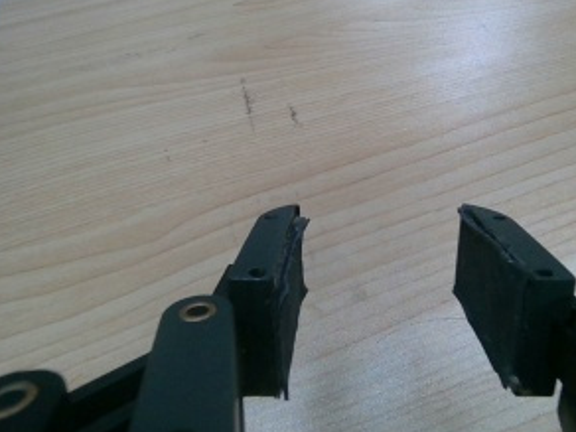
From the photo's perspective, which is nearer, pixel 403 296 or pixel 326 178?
pixel 403 296

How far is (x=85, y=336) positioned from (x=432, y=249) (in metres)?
0.132

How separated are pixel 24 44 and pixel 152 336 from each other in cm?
23.7

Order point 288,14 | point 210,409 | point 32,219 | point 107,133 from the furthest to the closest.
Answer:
1. point 288,14
2. point 107,133
3. point 32,219
4. point 210,409

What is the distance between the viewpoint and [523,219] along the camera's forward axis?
0.158 metres

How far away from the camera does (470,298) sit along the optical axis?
98 millimetres

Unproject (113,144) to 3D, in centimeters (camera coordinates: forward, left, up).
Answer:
(22.4, 8.6, 3.5)

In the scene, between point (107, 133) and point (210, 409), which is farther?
point (107, 133)

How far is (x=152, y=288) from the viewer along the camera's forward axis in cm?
17.1

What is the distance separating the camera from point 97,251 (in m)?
0.186

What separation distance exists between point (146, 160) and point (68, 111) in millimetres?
68

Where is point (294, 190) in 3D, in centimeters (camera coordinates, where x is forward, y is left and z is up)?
(18.7, -0.4, 1.1)

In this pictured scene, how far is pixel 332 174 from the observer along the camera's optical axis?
18.8 centimetres

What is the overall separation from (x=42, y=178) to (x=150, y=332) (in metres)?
0.107

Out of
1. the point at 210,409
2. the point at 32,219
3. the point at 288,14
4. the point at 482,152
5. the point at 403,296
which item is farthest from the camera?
the point at 288,14

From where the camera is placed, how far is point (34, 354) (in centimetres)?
16.4

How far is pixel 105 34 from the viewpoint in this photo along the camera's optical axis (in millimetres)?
286

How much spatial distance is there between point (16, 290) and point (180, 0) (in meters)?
0.212

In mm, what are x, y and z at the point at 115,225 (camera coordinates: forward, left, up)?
(193, 73, -4)

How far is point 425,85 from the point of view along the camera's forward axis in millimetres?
211

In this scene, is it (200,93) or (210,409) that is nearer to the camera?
(210,409)

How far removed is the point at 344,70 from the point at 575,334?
0.191 m

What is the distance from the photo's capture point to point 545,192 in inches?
6.43
